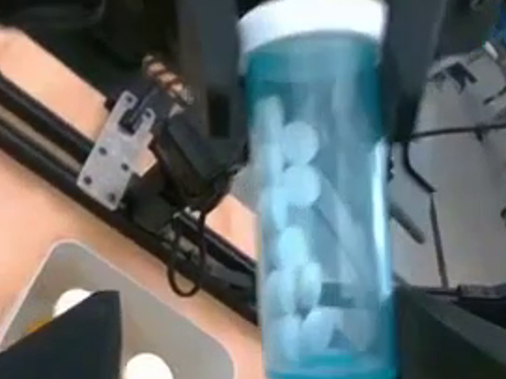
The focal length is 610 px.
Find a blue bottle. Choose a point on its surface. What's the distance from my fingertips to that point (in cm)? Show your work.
Where the fingertips would meet: at (262, 320), depth ≈ 11.0 cm
Blue bottle: at (316, 193), depth ≈ 10.1 cm
Forward = object depth - fingertip depth = 10.1 - 11.0 = -0.9 cm
Right of the fingertips ≈ 0.8 cm
Down from the fingertips ≈ -2.3 cm
Straight-line distance = √(forward² + right² + down²) = √((-0.9)² + 0.8² + (-2.3)²) = 2.6 cm
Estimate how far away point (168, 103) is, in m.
0.760
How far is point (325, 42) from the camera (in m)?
0.102
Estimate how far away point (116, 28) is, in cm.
15.7
